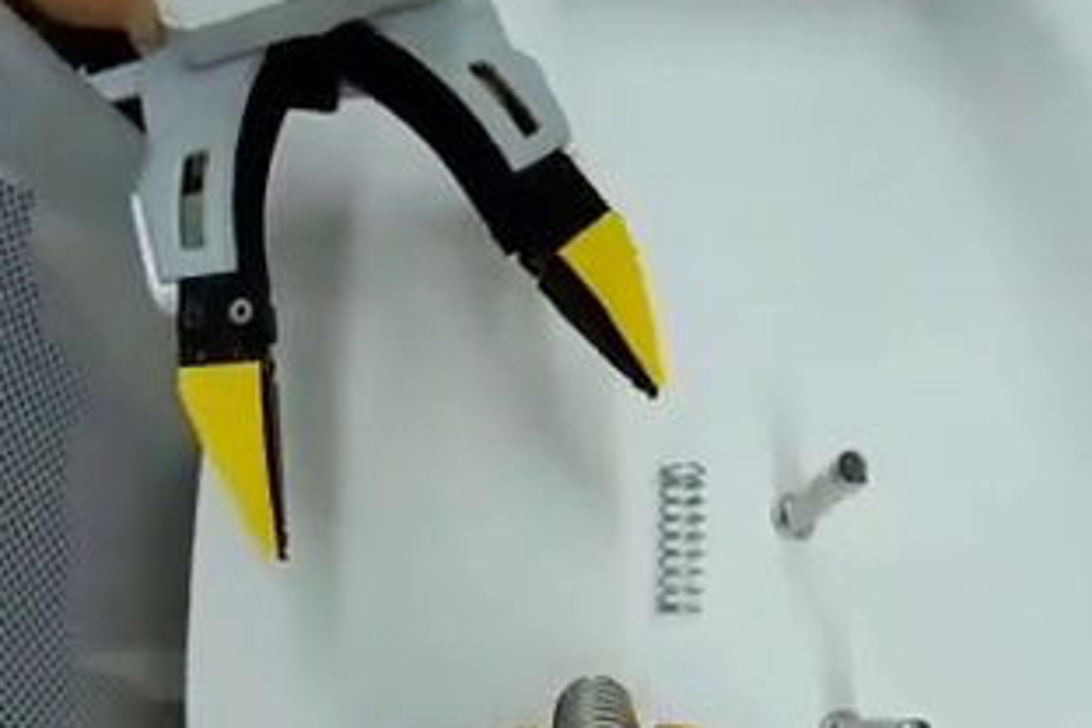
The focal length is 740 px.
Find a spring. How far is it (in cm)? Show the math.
Pixel: (677, 579)
Edge pixels: (680, 463), (680, 614)
Size in the image = 614 - 463 = 151 px
Actual size ≈ 5.2 cm
Distance = focal length · actual size / size in the image = 740 · 5.2 / 151 = 25.5 cm
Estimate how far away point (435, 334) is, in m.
0.281
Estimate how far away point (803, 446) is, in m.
0.268
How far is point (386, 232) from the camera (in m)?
0.300
